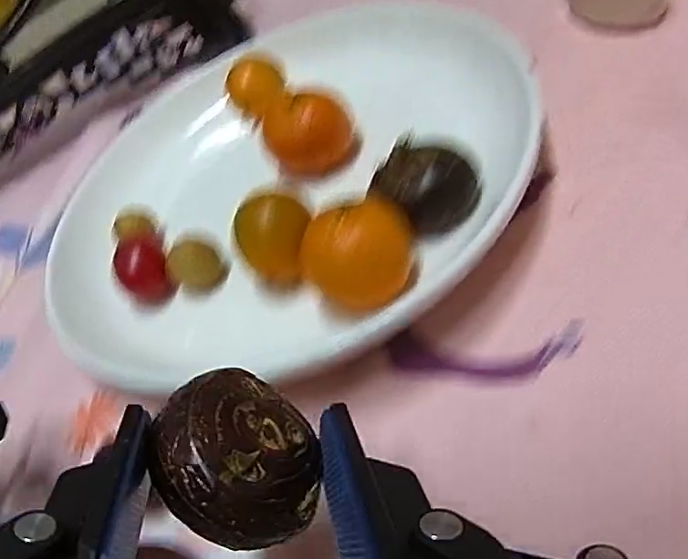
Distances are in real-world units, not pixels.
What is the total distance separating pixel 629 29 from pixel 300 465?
294 mm

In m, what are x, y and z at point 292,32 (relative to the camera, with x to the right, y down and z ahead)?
(-0.028, -0.158, 0.333)

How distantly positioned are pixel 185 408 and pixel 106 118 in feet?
1.36

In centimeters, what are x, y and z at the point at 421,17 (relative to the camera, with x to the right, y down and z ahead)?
(4.8, -14.4, 28.7)

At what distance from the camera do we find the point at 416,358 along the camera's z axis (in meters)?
0.20

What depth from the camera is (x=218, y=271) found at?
0.24m

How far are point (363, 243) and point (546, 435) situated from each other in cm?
8.6

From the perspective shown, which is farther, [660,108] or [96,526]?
[660,108]

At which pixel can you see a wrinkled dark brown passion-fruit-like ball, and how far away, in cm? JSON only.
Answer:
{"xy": [237, 471], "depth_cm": 10.5}

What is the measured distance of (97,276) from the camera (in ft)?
0.90

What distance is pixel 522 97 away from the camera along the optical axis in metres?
0.21

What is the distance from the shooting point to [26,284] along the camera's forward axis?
0.32m

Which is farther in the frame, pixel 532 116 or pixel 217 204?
pixel 217 204

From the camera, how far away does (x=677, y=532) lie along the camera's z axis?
0.412 feet

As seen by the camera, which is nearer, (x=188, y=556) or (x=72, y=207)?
(x=188, y=556)

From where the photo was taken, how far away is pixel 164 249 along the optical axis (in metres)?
0.25

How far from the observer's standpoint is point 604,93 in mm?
242

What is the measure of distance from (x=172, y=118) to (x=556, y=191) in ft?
0.79
